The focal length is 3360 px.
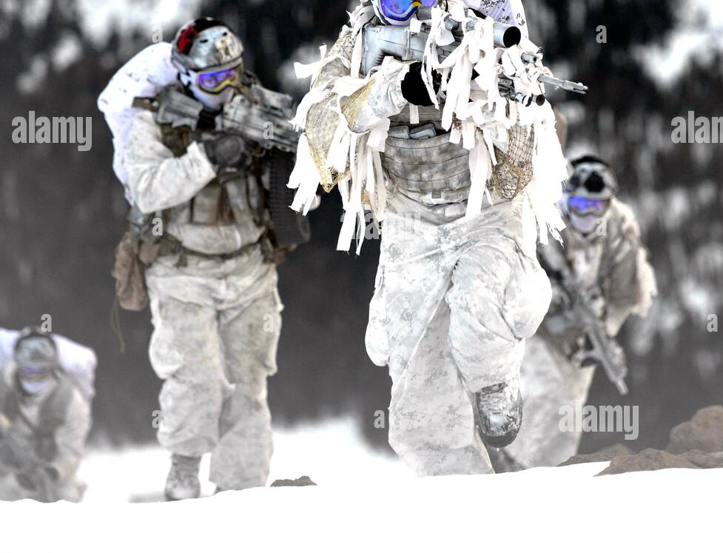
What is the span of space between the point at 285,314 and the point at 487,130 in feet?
23.7

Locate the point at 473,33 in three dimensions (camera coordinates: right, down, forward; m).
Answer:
(0.30, -0.65, 9.00)

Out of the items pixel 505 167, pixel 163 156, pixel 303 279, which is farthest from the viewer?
pixel 303 279

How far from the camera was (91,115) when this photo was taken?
16.1 meters

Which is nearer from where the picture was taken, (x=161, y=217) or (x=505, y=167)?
(x=505, y=167)

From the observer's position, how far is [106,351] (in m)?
16.6

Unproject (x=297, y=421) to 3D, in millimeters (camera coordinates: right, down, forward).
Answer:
(-318, 716, 16599)

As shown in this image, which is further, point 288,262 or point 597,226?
point 288,262

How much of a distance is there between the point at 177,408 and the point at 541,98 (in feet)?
10.4

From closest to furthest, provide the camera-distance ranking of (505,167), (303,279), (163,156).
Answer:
1. (505,167)
2. (163,156)
3. (303,279)

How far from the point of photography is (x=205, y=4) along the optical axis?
16015 millimetres

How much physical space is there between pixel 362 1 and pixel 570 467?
155cm

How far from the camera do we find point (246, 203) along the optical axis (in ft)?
39.9

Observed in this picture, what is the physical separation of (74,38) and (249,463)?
4.14 meters

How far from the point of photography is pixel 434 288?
374 inches

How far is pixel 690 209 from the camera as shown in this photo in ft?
55.3

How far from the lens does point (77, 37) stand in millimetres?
16097

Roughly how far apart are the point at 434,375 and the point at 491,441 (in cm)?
35

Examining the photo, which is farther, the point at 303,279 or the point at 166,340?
the point at 303,279

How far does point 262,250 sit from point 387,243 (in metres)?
2.70

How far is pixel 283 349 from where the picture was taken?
16410mm

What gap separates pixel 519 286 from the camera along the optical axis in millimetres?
9404

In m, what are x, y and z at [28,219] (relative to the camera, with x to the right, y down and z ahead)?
(-1.63, -0.28, 16.48)
